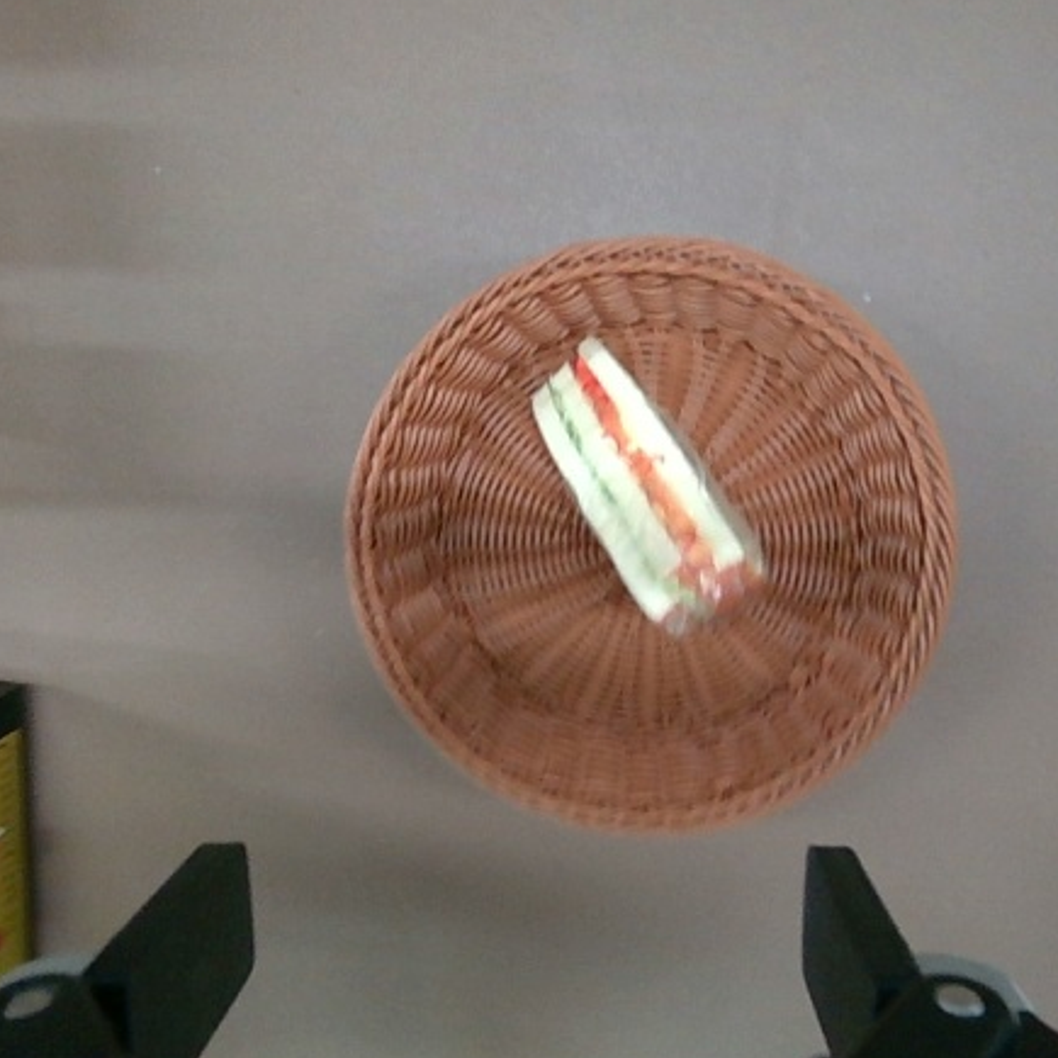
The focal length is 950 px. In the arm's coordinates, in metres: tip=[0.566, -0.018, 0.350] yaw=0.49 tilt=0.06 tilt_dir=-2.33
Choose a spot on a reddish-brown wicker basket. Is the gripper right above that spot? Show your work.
Reddish-brown wicker basket: at (504, 628)
Where the gripper would land: (613, 535)
Offset right in the picture: about -0.058 m
Offset up in the picture: about -0.049 m
Picture right, in the arm's axes = (cos(yaw), sin(yaw)) = (cos(0.49), sin(0.49)) = (0.882, 0.471)
Picture up, in the arm's axes = (-sin(yaw), cos(yaw)) = (-0.471, 0.882)
Move = offset right * picture right + offset up * picture up = -0.058 * (0.882, 0.471) + (-0.049) * (-0.471, 0.882) = (-0.028, -0.071) m
New position = tip + move = (0.566, -0.018) + (-0.028, -0.071) = (0.538, -0.089) m
Distance to move = sqrt((-0.028)^2 + (-0.071)^2) = 0.076 m
Lined up (within 0.02 m)? 0.076 >= 0.02, so no
